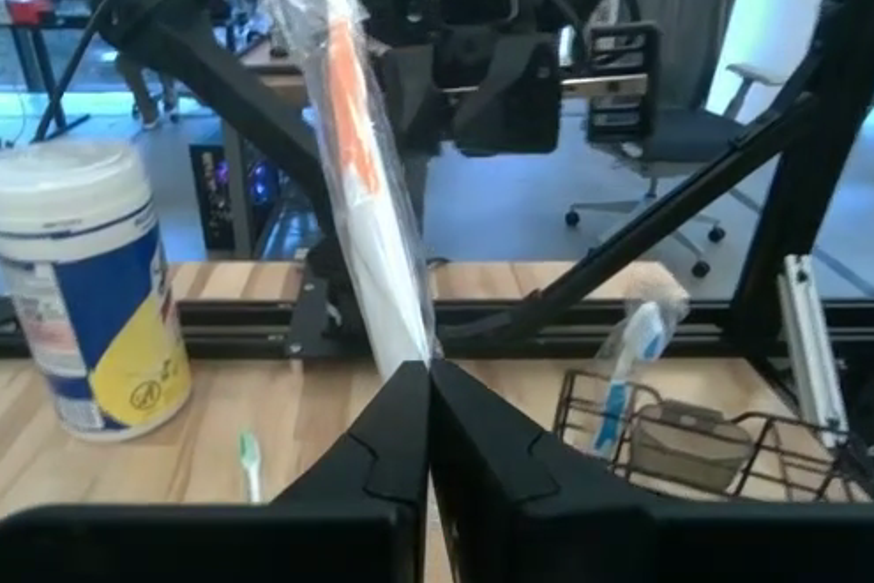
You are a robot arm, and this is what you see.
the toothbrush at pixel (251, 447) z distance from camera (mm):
439
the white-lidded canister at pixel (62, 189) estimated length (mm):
225
